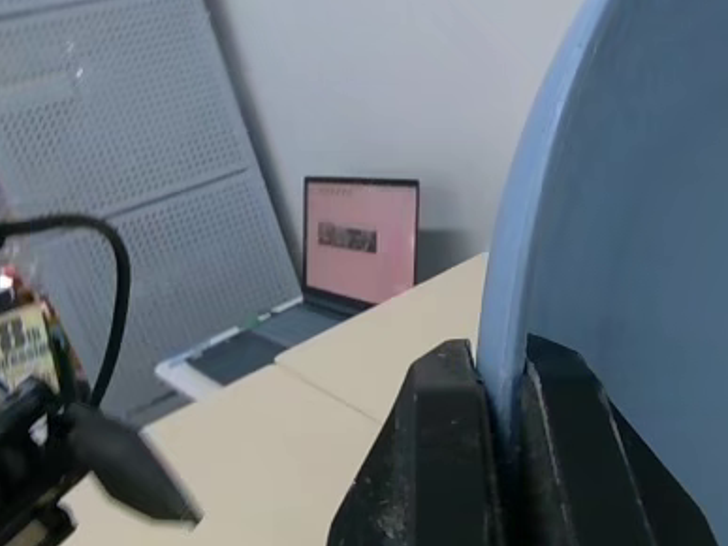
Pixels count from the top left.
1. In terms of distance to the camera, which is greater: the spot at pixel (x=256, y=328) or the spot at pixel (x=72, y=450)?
the spot at pixel (x=256, y=328)
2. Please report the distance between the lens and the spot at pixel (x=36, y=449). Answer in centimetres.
approximately 22.3 cm
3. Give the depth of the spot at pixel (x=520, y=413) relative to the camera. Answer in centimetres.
approximately 7.8 cm
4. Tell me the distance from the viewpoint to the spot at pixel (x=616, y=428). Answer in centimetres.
approximately 7.1 cm
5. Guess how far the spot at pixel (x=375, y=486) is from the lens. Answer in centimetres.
approximately 6.8 cm
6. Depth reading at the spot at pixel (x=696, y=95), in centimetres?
approximately 12.4 cm
